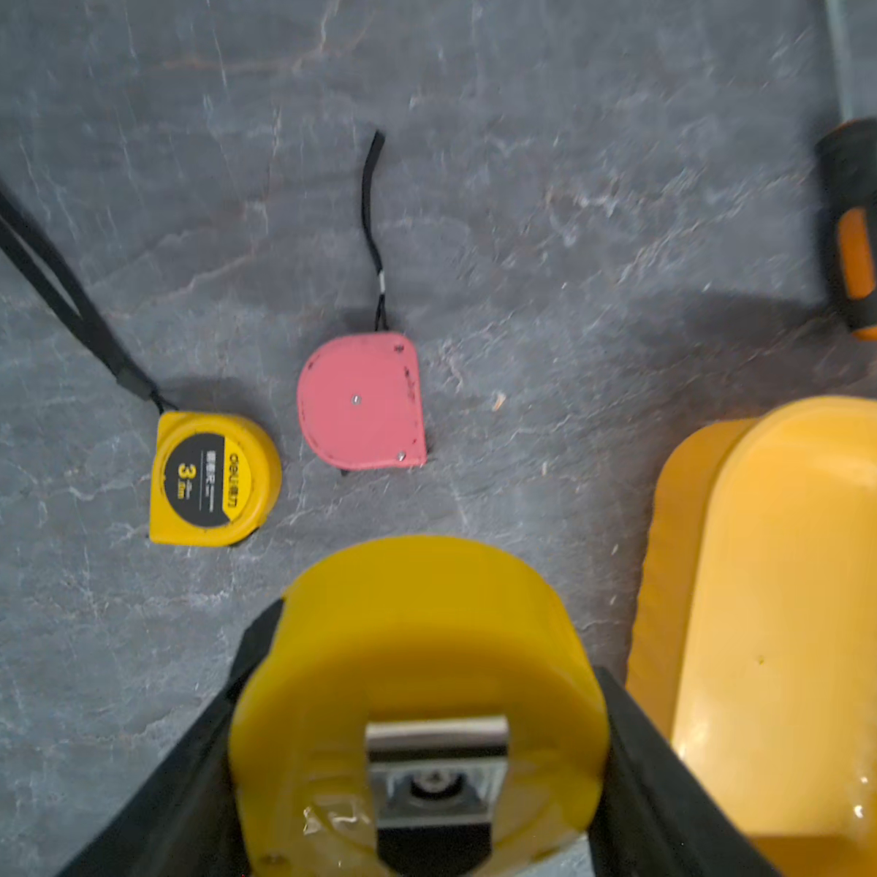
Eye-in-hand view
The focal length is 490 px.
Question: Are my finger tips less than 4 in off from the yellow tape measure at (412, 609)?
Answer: Yes

